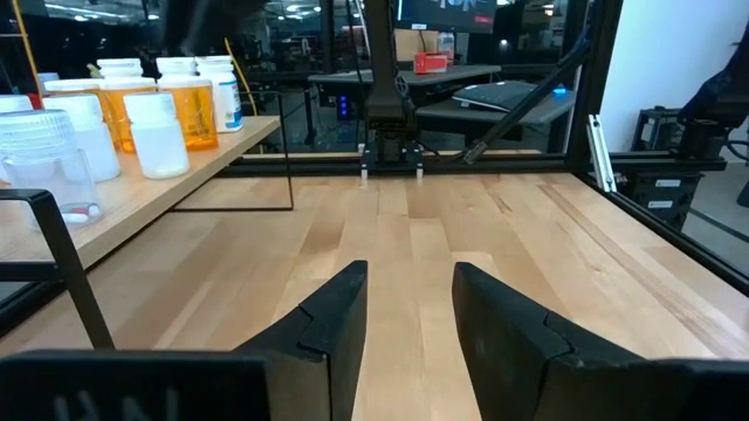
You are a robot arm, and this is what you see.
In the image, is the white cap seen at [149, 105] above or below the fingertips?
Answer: In the image, the white cap seen at [149, 105] is above the fingertips.
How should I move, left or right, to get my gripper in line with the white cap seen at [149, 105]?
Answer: From what I can see, left.
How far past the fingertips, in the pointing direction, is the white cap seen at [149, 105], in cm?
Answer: Roughly 18.8 cm.
